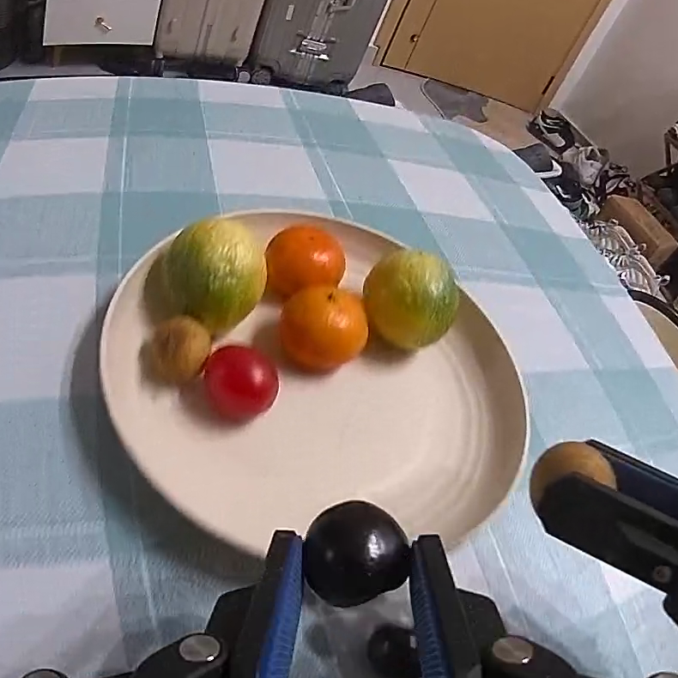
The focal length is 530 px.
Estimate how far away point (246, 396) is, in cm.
23.1
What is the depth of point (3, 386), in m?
0.214
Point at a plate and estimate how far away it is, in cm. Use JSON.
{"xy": [457, 424], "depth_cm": 29.0}
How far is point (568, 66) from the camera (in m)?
2.212
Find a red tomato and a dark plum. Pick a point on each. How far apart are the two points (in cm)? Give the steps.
Red tomato: pixel (240, 383), depth ≈ 22.9 cm
Dark plum: pixel (356, 563), depth ≈ 12.6 cm
Difference across the image ≈ 7.2 cm
Depth difference = 22.9 − 12.6 = 10.3 cm
Straight-line distance = √(difference across the image² + depth difference²) = √(7.2² + 10.3²) = 12.6 cm
